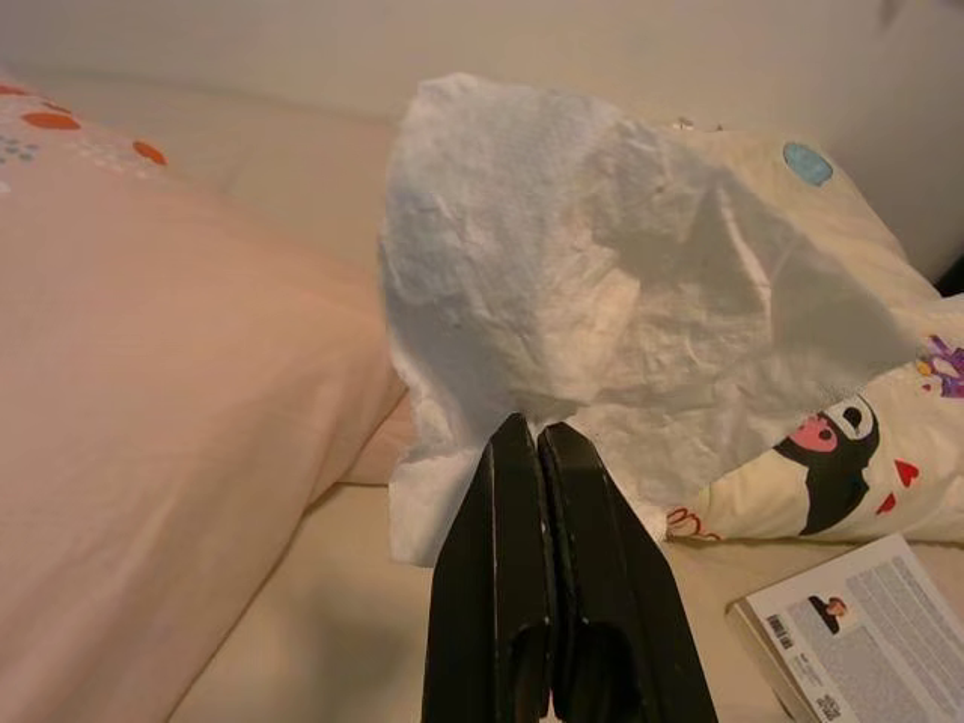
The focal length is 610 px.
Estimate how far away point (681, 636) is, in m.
0.068
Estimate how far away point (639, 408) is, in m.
0.118
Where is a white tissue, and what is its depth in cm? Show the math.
Location: (583, 274)
Opposite edges: (389, 322), (880, 302)
Size in pixels = √((880 - 389)² + (322 - 302)²) = 491 px
Physical size ≈ 8.3 cm
Distance = focal length × physical size / size in pixels = 610 × 8.3 / 491 = 10.3 cm
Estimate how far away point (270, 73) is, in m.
0.893
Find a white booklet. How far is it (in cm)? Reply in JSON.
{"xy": [854, 639], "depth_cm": 50.0}
